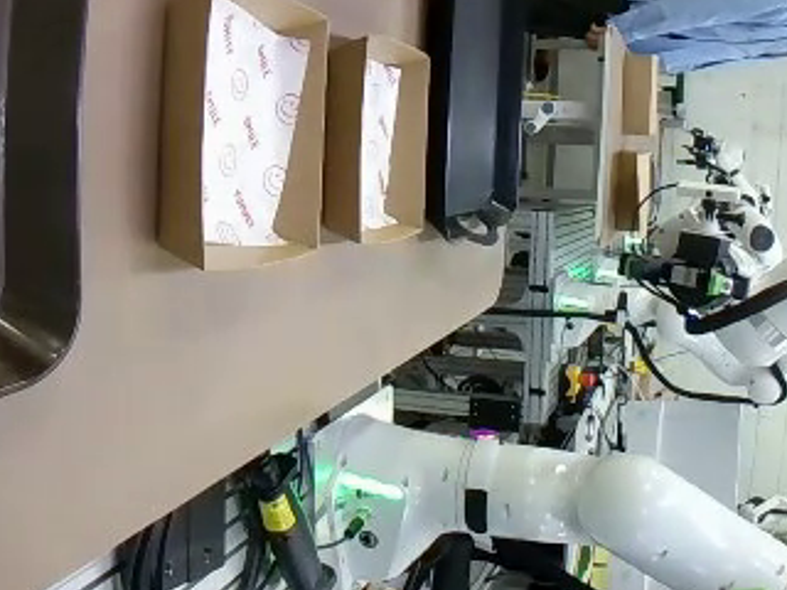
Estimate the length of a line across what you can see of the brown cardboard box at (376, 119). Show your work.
Actual size: about 15.5 cm
Endpoints: (372, 242), (379, 38)
Size in pixels = sqrt((379 - 372)^2 + (242 - 38)^2) = 204 px
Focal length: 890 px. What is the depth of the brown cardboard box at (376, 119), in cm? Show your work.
Depth = focal length * actual size / size in pixels = 890 * 15.5 / 204 = 67.6 cm
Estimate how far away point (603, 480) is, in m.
0.948
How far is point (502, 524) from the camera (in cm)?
98.4
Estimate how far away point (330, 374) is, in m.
0.646
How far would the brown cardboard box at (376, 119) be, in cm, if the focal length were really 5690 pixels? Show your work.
Depth = focal length * actual size / size in pixels = 5690 * 15.5 / 204 = 432.3 cm
